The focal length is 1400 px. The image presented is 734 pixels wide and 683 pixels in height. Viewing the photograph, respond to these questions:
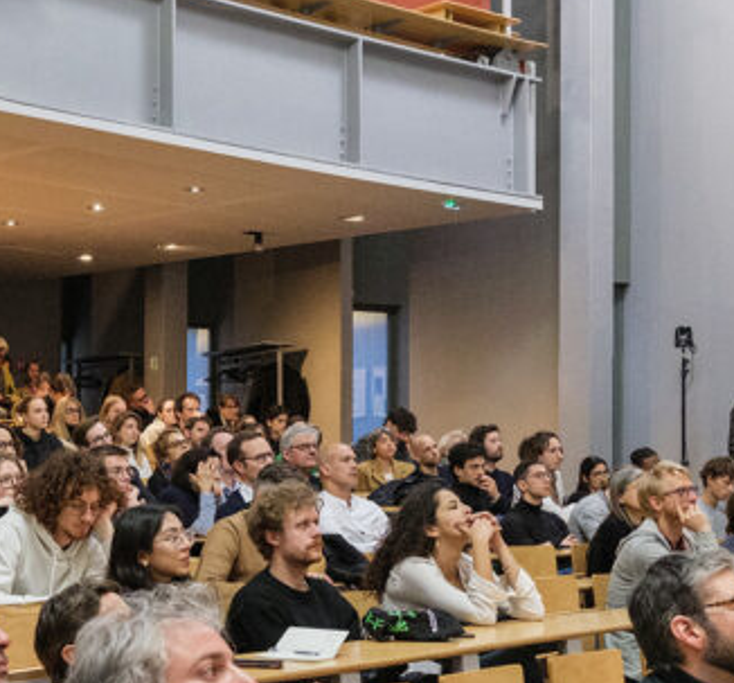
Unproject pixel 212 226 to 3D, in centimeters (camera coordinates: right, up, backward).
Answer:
(-129, 95, -1173)

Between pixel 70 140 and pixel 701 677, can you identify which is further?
pixel 70 140

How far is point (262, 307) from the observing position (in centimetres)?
1397

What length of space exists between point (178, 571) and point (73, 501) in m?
0.82

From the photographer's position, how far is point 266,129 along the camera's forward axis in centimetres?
916

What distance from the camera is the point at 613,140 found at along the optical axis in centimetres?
1174

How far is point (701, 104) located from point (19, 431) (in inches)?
255

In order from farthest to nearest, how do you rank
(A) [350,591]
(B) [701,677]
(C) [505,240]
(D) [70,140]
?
(C) [505,240]
(D) [70,140]
(A) [350,591]
(B) [701,677]

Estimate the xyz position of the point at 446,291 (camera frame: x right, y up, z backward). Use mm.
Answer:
(747, 459, -13210)

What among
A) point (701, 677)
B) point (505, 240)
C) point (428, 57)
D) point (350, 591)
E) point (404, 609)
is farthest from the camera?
point (505, 240)

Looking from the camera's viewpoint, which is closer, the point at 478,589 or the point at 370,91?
the point at 478,589

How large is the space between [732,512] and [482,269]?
6.91m

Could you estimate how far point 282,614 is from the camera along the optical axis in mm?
4407

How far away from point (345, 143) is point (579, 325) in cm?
282

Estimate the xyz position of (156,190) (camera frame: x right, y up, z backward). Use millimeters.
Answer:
(-1509, 1074, -10028)

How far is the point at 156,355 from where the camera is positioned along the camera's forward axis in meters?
14.1

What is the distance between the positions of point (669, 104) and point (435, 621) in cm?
826

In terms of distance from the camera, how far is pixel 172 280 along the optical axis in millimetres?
14197

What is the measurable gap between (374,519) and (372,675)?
2086 millimetres

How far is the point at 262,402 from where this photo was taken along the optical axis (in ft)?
44.1

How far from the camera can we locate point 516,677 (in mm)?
3926

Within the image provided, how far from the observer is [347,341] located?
13.0m
